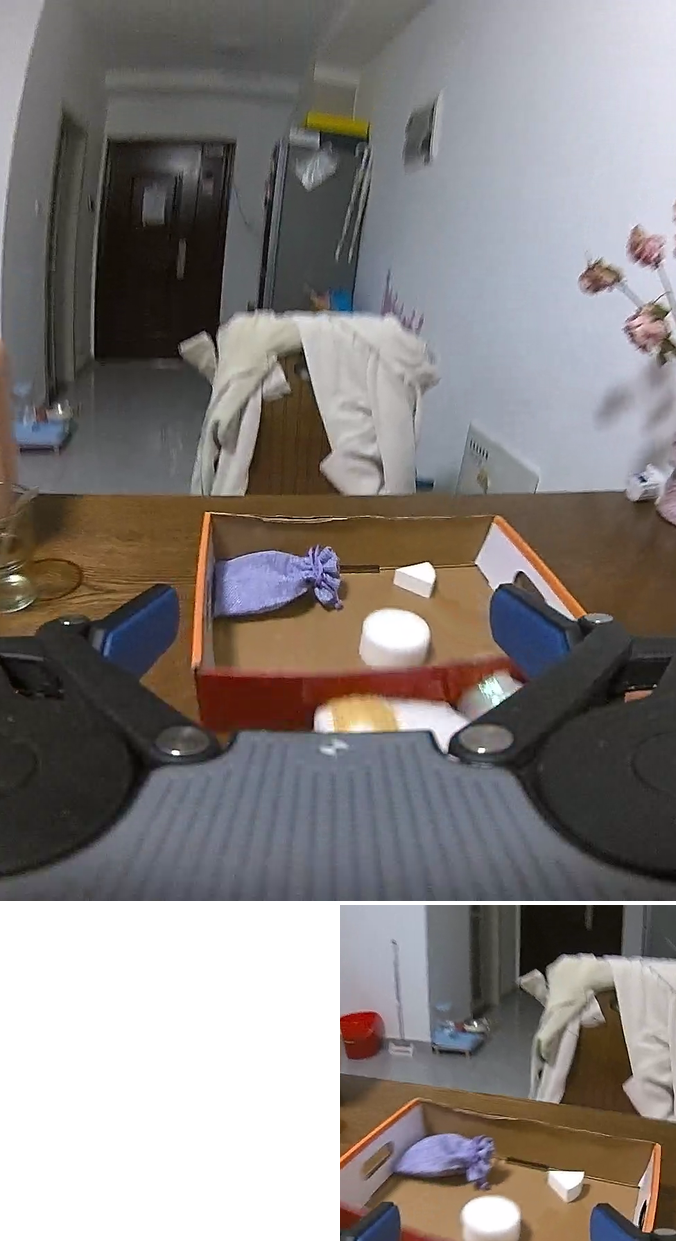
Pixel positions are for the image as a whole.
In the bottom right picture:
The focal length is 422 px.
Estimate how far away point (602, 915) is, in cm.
416.0
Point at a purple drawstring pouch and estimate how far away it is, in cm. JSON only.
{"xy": [439, 1156], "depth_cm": 50.8}
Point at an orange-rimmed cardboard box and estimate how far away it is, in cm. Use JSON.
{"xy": [360, 1145], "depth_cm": 47.0}
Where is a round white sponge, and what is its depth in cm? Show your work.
Position in the image: (491, 1221)
Opposite edges: (461, 1226), (521, 1223)
Size in the image = √((521 - 461)² + (1226 - 1223)²) = 60 px
Real size ≈ 6.1 cm
Distance from the camera = focal length × real size / size in the image = 422 × 6.1 / 60 = 42.9 cm
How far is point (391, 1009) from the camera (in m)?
2.984
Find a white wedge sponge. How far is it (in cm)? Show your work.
Position in the image: (566, 1184)
Opposite edges: (548, 1185), (582, 1187)
Size in the image = √((582 - 548)² + (1187 - 1185)²) = 34 px
Real size ≈ 4.2 cm
Distance from the camera = focal length × real size / size in the image = 422 × 4.2 / 34 = 52.1 cm
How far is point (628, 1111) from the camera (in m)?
1.168
